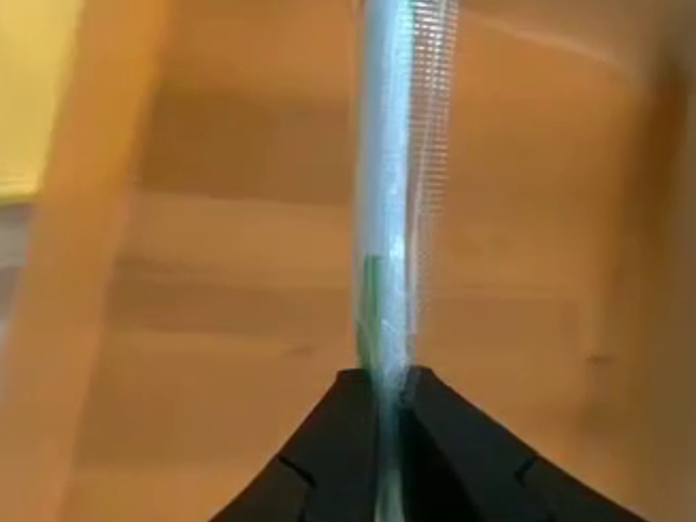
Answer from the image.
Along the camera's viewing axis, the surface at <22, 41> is 20.8 cm out.
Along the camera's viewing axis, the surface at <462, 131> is 23.0 cm out.
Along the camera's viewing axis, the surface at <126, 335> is 21.0 cm out.
